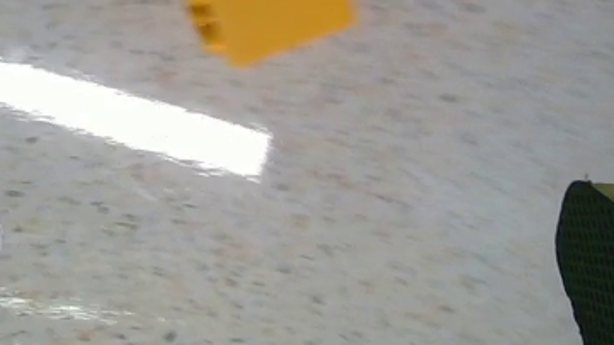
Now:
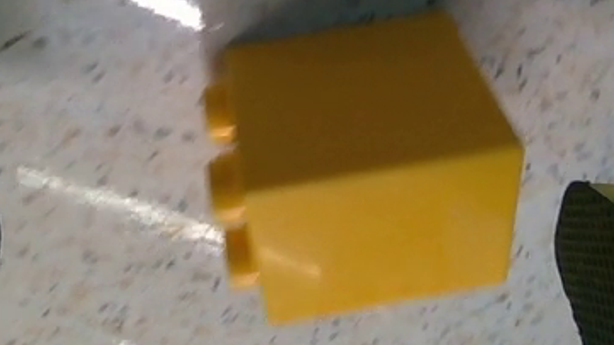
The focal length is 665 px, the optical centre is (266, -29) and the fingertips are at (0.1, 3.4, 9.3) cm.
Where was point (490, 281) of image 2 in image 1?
[342, 26]
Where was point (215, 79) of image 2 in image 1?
out of view
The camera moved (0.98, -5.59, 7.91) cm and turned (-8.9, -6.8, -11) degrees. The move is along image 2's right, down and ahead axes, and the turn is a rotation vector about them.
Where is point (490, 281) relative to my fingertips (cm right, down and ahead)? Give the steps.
Same point in image 1: (342, 26)
Lens distortion: small
Without the rotation = (342, 26) rotated by (8.9, 6.8, 11) degrees = (421, -55)
Disparity in y = -55 − 281 = -336 px
Pixels from centre = -55 − (-29) = -26 px
Depth = (focal length × move down − pixels from centre × move ahead) / disparity = (665 × (-5.59) − (-26) × 7.91) / (-336) = (-3717.35 − (-205.66)) / (-336) = -3511.69 / (-336) = 10.5 cm
Right of the camera = (x − centre x) × depth / focal length = (490 − 266) × 10.5 / 665 = 3.5 cm
Down from the camera = (y − centre y) × depth / focal length = (281 − (-29)) × 10.5 / 665 = 4.9 cm
From the fingertips = (right, down, depth) − fingertips = (3.5, 4.9, 10.5) − (0.1, 3.4, 9.3) = (3.4, 1.5, 1.2) cm
Between the fingers? no
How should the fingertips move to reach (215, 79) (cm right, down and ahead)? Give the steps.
Same point in image 1: out of view, so can't triangulate
Estimated depth ≈ 11.5 cm
Right of the camera = (x − centre x) × depth / focal length = (215 − 266) × 11.5 / 665 = -0.9 cm
Down from the camera = (y − centre y) × depth / focal length = (79 − (-29)) × 11.5 / 665 = 1.9 cm
From the fingertips = (right, down, depth) − fingertips = (-0.9, 1.9, 11.5) − (0.1, 3.4, 9.3) = (-1.0, -1.5, 2.2) cm
Between the fingers? no
